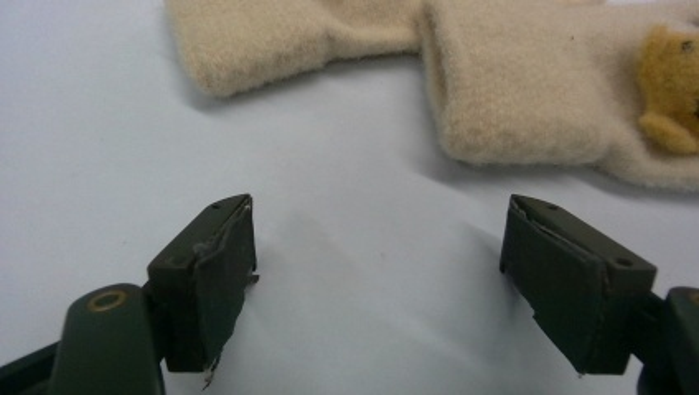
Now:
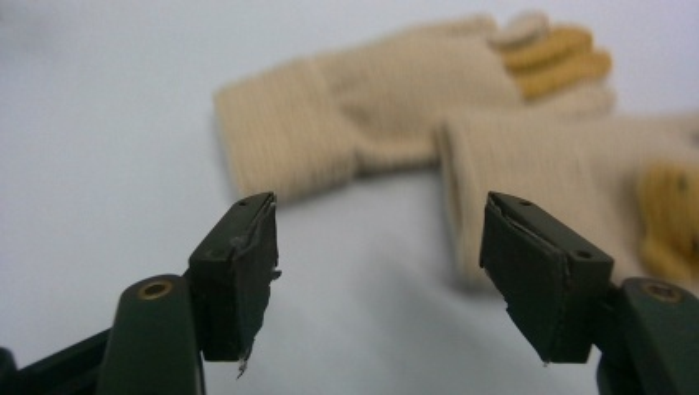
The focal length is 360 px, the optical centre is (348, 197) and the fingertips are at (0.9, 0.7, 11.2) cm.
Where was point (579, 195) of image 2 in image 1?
[575, 65]
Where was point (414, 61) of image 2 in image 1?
out of view
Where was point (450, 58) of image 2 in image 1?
out of view
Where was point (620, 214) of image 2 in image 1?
[618, 87]
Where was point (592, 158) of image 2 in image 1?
[588, 33]
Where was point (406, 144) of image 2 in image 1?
[383, 25]
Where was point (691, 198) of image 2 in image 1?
[698, 58]
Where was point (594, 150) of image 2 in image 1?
[590, 26]
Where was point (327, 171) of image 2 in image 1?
[294, 55]
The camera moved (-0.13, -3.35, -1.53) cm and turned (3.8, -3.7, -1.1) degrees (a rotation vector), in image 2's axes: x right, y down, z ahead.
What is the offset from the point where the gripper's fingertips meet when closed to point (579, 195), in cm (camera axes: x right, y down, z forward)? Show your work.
Match in image 1: (575, 65)
Lens distortion: small
Corrected for the turn = (575, 65) rotated by (-3.8, 3.7, 1.1) degrees = (606, 91)
Shift in y = 91 - 195 = -104 px
Pixels from centre = 91 - 197 = -106 px
Depth = (focal length × move down - pixels from centre × move ahead) / shift = (360 × (-3.35) - (-106) × (-1.53)) / (-104) = (-1206 - 162.18) / (-104) = -1368.18 / (-104) = 13.2 cm
Right of the camera = (x - centre x) × depth / focal length = (579 - 348) × 13.2 / 360 = 8.5 cm
Down from the camera = (y - centre y) × depth / focal length = (195 - 197) × 13.2 / 360 = -0.1 cm
Offset = (right, down, depth) - fingertips = (8.5, -0.1, 13.2) - (0.9, 0.7, 11.2) = (7.6, -0.8, 2.0) cm
Is that point where the fingertips would close? no
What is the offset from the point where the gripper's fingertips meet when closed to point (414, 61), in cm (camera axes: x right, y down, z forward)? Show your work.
Match in image 1: out of view, so can't triangulate
Depth by eye ≈ 17.3 cm
Right of the camera = (x - centre x) × depth / focal length = (414 - 348) × 17.3 / 360 = 3.2 cm
Down from the camera = (y - centre y) × depth / focal length = (61 - 197) × 17.3 / 360 = -6.5 cm
Offset = (right, down, depth) - fingertips = (3.2, -6.5, 17.3) - (0.9, 0.7, 11.2) = (2.3, -7.2, 6.1) cm
Is that point where the fingertips would close? no
